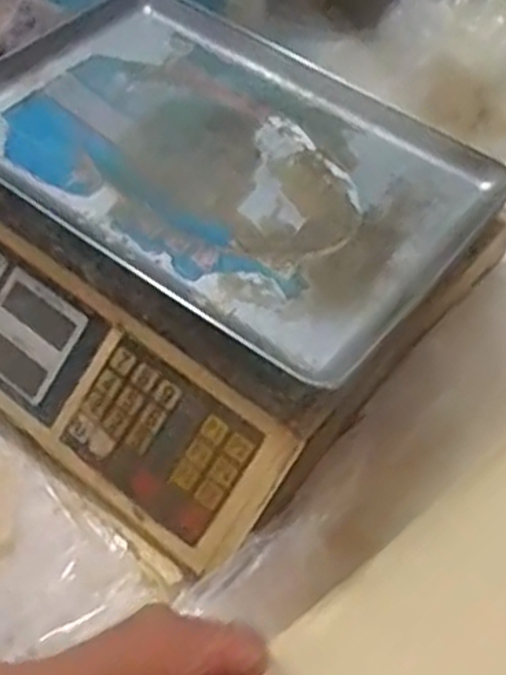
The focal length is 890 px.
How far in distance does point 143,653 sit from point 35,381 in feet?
0.720

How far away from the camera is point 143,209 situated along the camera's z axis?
550 mm

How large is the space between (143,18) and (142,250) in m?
0.244

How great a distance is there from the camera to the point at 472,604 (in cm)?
50.8

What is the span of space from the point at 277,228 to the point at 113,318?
11.6 centimetres

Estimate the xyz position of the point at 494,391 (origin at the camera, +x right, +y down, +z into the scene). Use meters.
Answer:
(0.160, 0.036, 0.593)

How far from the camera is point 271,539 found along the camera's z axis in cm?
48.8

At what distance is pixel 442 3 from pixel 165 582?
1.692ft

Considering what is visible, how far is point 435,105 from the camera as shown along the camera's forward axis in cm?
76.4

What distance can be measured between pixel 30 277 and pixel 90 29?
0.216 m

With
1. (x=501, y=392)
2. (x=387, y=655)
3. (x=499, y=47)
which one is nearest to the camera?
(x=387, y=655)

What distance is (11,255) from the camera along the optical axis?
0.563 metres

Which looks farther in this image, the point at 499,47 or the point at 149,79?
the point at 499,47

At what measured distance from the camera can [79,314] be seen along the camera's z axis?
1.764ft

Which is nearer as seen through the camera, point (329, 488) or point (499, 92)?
point (329, 488)

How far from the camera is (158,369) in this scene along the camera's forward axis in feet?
1.692

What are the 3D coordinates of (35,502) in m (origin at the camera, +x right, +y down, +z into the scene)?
(-0.131, 0.099, 0.530)

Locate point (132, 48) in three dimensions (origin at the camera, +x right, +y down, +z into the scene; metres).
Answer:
(-0.091, -0.218, 0.669)

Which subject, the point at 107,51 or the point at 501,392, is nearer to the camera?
the point at 501,392

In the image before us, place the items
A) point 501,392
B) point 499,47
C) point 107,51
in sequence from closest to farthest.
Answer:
point 501,392
point 107,51
point 499,47

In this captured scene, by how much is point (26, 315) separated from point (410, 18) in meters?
0.419

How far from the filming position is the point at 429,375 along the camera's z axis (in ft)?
1.871

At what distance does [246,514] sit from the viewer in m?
0.490
